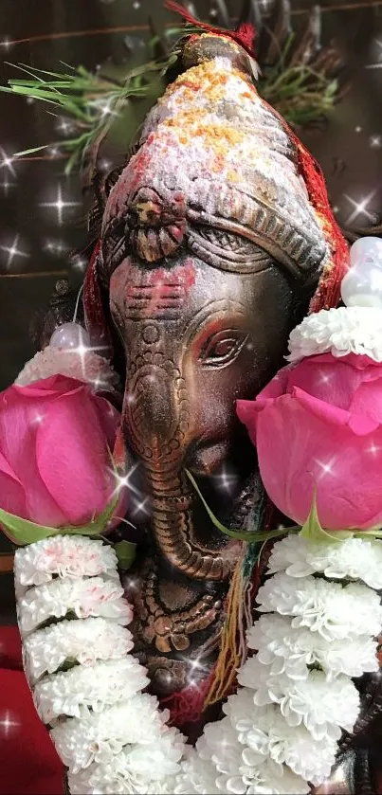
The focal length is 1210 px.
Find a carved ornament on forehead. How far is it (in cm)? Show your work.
Pixel: (155, 224)
Opposite edges: (151, 261), (155, 190)
Size in pixels = sqrt((155 - 151)^2 + (261 - 190)^2) = 71 px
Physical size: about 2.9 cm
Distance from the camera = focal length * physical size / size in pixels = 1210 * 2.9 / 71 = 49.4 cm
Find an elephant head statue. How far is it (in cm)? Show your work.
Pixel: (204, 327)
Opposite edges: (166, 692), (227, 38)
Size in pixels = sqrt((227 - 166)^2 + (692 - 38)^2) = 657 px
Physical size: about 27.3 cm
Distance from the camera = focal length * physical size / size in pixels = 1210 * 27.3 / 657 = 50.3 cm
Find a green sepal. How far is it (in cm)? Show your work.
Pixel: (236, 532)
Opposite edges: (186, 474), (279, 537)
Size in pixels = sqrt((279 - 186)^2 + (537 - 474)^2) = 112 px
Physical size: about 4.5 cm
Distance from the camera = focal length * physical size / size in pixels = 1210 * 4.5 / 112 = 48.6 cm
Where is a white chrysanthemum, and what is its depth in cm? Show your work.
Pixel: (305, 698)
Opposite edges: (239, 674), (355, 717)
Size in pixels = sqrt((355 - 239)^2 + (717 - 674)^2) = 124 px
Physical size: about 4.7 cm
Distance from the camera = focal length * physical size / size in pixels = 1210 * 4.7 / 124 = 45.9 cm
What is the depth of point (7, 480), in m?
0.51
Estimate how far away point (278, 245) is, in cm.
50.6
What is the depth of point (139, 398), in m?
0.49
